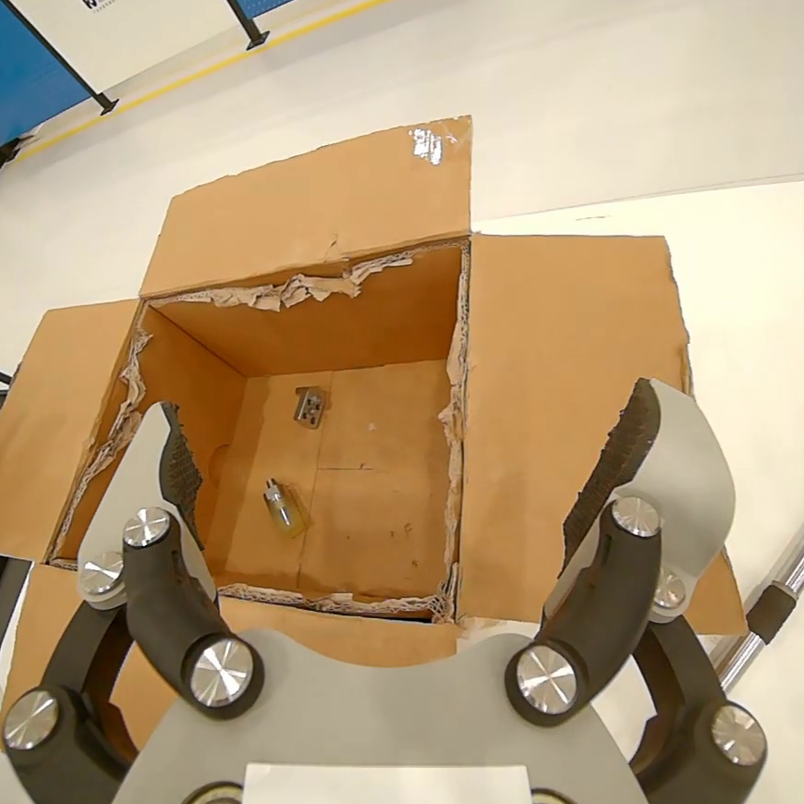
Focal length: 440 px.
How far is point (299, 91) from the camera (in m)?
2.152
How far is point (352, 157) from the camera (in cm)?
36.2
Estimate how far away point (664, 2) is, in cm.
152.1
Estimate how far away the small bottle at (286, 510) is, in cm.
41.2
